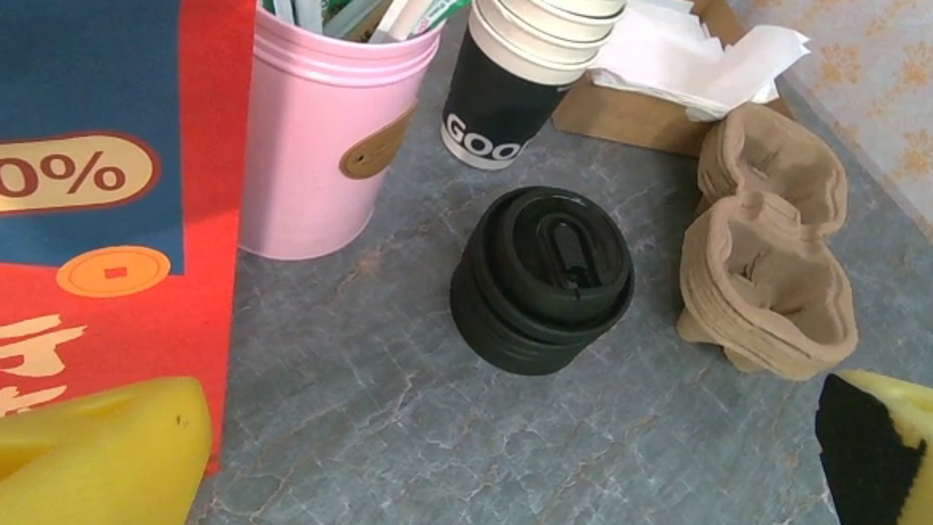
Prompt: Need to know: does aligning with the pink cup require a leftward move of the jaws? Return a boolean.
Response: True

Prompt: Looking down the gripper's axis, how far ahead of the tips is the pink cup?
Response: About 18.0 centimetres.

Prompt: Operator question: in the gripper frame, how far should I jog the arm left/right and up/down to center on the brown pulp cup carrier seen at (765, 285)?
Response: 17.9 centimetres to the right, then 18.7 centimetres down.

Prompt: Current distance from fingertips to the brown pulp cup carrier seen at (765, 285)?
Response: About 39.0 centimetres.

